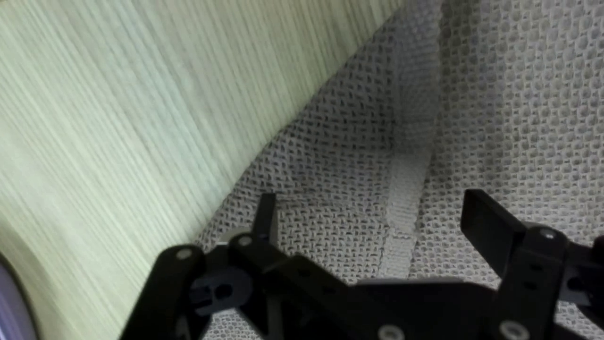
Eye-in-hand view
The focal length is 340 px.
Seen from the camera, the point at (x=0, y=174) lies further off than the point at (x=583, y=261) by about 11.1 cm.
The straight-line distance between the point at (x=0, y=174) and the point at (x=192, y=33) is 16.2 cm.
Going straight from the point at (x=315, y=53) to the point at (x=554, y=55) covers 10.4 cm.
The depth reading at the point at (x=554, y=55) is 14.9 cm.
